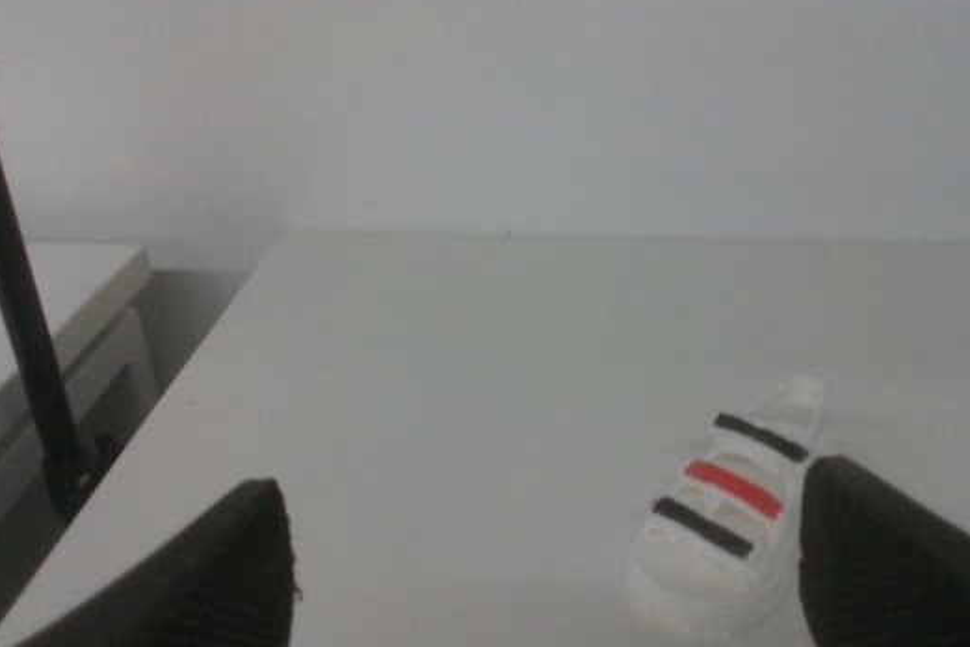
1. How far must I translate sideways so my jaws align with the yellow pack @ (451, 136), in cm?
not found
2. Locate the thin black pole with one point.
(6, 257)
